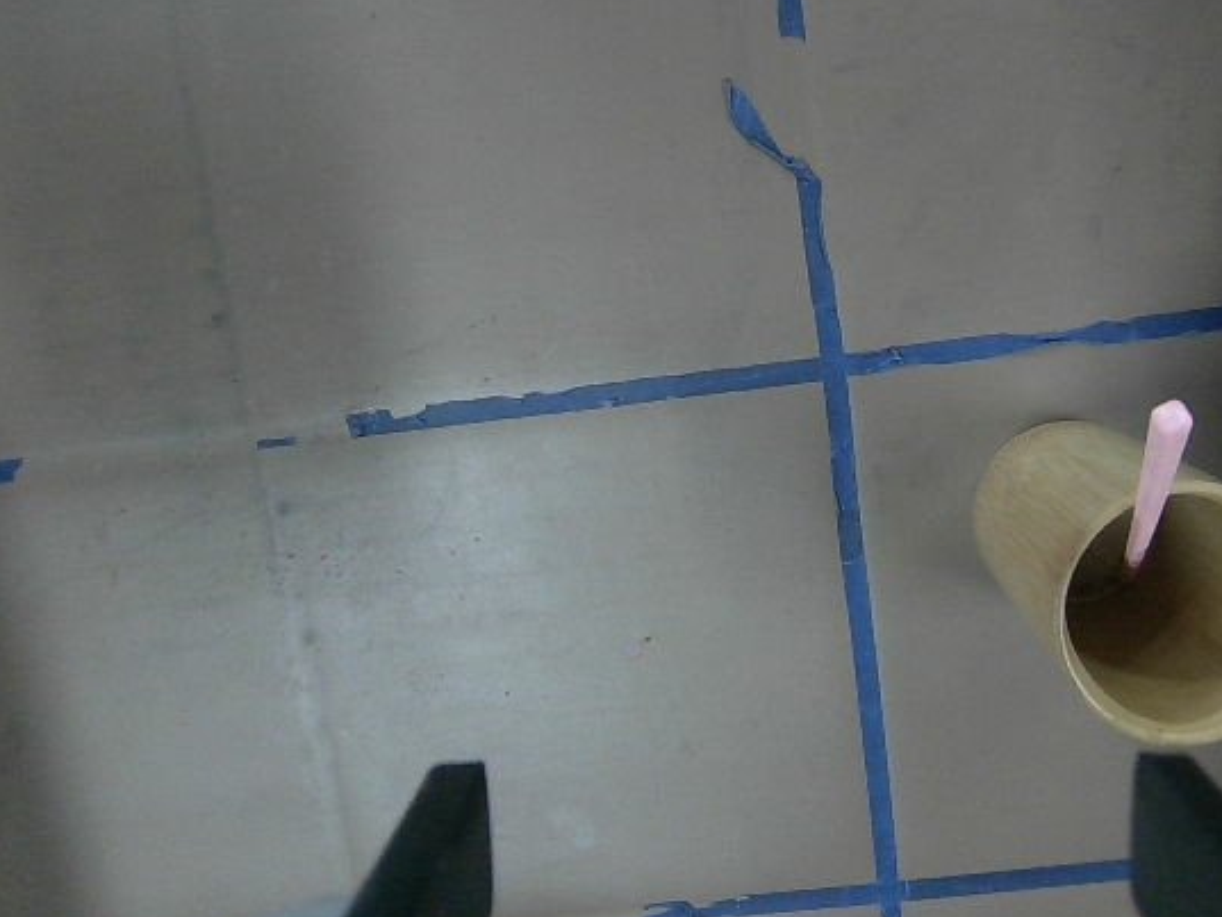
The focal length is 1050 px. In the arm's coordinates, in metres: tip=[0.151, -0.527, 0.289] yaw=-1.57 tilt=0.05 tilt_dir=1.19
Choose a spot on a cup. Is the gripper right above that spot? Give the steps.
Cup: at (1184, 649)
Going straight down, the gripper lands at: (790, 487)
Offset right in the image ≈ 0.137 m
Offset up in the image ≈ -0.046 m
Image right, in the arm's axes = (cos(yaw), sin(yaw)) = (cos(-1.57), sin(-1.57)) = (0.001, -1.000)
Image up, in the arm's axes = (-sin(yaw), cos(yaw)) = (1.000, 0.001)
Move = offset right * image right + offset up * image up = 0.137 * (0.001, -1.000) + (-0.046) * (1.000, 0.001) = (-0.046, -0.137) m
New position = tip + move = (0.151, -0.527) + (-0.046, -0.137) = (0.105, -0.664) m
Length of the move = sqrt((-0.046)^2 + (-0.137)^2) = 0.145 m
Lined up (within 0.02 m)? 0.145 >= 0.02, so no
